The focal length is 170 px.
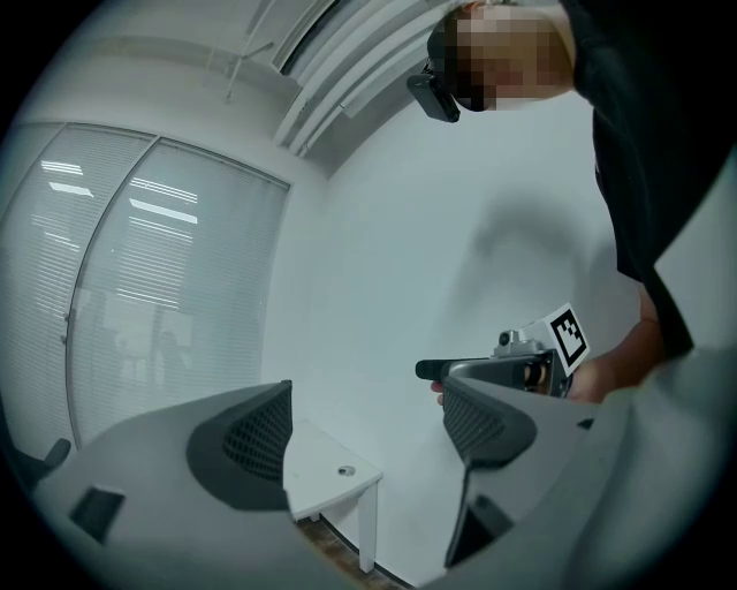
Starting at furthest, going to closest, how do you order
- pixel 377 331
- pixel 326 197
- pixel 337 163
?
pixel 337 163 > pixel 326 197 > pixel 377 331

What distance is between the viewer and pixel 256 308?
890 mm

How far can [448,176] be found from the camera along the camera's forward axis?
1.894ft

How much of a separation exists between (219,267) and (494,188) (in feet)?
4.25

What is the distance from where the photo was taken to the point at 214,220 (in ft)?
2.58

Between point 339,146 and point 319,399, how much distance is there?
2.37 meters

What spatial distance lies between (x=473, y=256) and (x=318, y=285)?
93.5 centimetres

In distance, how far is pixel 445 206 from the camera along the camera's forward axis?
569 mm

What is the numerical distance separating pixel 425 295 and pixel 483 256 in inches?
8.53

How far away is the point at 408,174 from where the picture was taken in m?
0.75

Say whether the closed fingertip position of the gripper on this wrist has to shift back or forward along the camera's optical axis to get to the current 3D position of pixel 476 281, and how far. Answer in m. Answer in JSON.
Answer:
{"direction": "forward", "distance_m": 0.341}

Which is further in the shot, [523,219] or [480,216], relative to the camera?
[480,216]

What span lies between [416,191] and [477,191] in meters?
0.28

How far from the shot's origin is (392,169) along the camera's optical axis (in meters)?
0.85

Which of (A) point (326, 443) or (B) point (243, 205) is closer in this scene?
(A) point (326, 443)

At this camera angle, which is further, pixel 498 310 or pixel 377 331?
pixel 377 331

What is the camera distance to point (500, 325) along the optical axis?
38.2 cm

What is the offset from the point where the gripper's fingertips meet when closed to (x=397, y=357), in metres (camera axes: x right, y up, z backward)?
(0.091, -0.166, -0.475)

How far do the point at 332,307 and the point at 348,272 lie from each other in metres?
0.21

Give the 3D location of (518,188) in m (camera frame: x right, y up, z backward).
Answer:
(0.454, 0.326, -0.382)

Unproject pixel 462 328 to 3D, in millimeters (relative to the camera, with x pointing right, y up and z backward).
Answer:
(262, -96, -454)

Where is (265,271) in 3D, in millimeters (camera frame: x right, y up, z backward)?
(-640, 147, -973)

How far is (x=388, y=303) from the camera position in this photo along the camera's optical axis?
67.2cm

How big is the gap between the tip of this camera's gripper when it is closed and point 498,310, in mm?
433

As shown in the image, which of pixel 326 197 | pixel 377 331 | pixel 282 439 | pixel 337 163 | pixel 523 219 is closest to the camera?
pixel 282 439

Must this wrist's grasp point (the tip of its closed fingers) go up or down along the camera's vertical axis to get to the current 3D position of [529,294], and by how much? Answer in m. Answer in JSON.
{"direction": "up", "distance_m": 0.055}

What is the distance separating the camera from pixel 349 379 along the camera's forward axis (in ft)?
2.40
